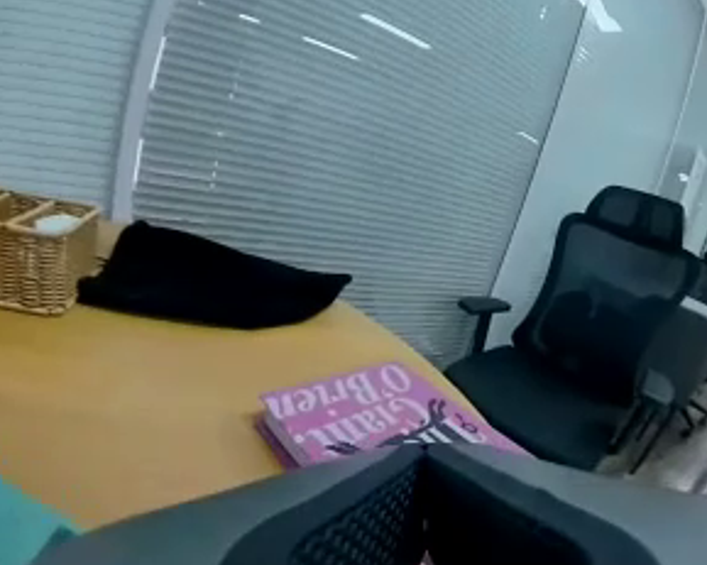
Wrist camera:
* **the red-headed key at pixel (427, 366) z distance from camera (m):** Not in this picture
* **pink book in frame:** Yes
